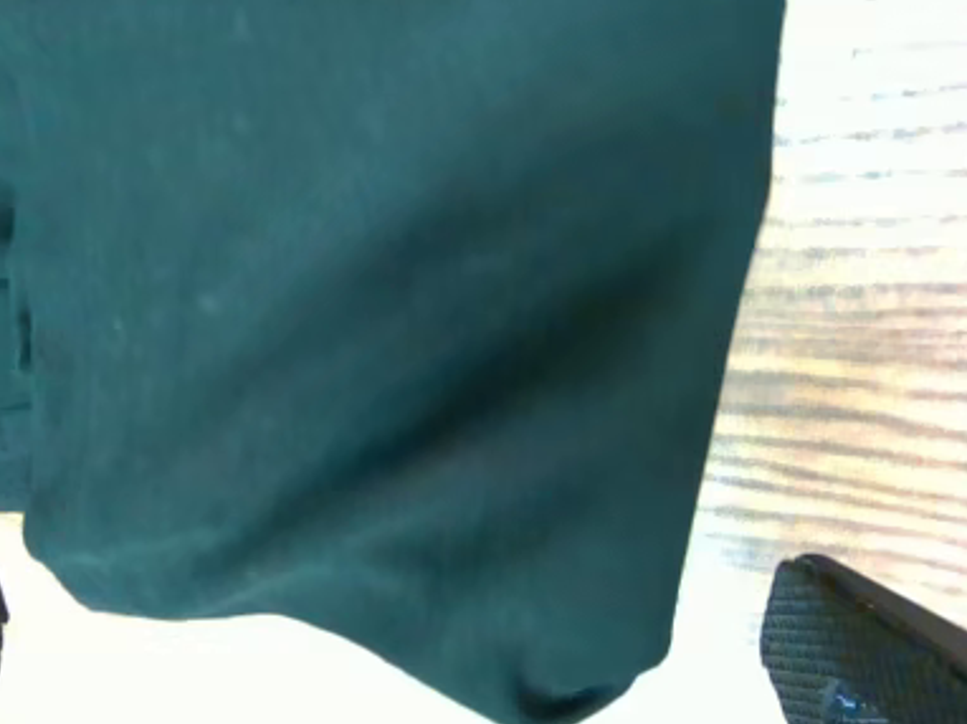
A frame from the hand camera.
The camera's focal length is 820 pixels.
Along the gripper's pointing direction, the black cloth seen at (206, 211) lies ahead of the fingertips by 5.6 inches.
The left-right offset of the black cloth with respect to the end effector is 1.9 inches to the left.
